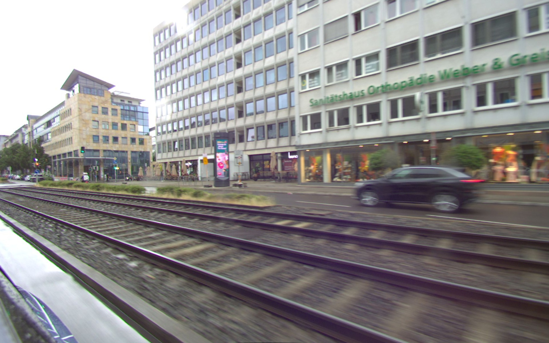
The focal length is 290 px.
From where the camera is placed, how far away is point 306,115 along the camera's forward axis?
23214mm

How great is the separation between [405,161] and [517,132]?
19.8 ft

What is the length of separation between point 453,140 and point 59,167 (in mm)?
89318

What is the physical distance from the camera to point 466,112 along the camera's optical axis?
1603cm

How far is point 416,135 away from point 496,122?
3.88m

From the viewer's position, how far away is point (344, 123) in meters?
25.0

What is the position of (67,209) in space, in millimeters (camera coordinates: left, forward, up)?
(9204, 12930, -1731)

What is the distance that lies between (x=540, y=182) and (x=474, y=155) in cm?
314

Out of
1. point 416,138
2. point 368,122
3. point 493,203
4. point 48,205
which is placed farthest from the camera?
point 368,122

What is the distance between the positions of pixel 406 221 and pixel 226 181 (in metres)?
19.0

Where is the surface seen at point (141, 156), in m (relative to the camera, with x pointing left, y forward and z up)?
(33.57, 74.15, 3.50)

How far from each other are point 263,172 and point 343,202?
23673mm

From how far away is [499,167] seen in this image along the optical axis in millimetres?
15171

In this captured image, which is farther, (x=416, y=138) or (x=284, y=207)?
(x=416, y=138)

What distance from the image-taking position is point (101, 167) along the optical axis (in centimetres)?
6685

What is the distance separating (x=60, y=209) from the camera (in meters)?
13.4

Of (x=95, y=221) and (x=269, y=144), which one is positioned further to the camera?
(x=269, y=144)

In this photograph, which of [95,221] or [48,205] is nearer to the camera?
[95,221]

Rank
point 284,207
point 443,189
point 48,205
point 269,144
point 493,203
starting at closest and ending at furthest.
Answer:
point 493,203 < point 443,189 < point 284,207 < point 48,205 < point 269,144

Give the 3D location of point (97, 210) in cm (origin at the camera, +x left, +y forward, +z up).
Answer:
(745, 1228, -165)

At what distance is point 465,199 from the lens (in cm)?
874

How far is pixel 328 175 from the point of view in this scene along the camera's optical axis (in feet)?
72.6

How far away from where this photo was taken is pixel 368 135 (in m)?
19.8
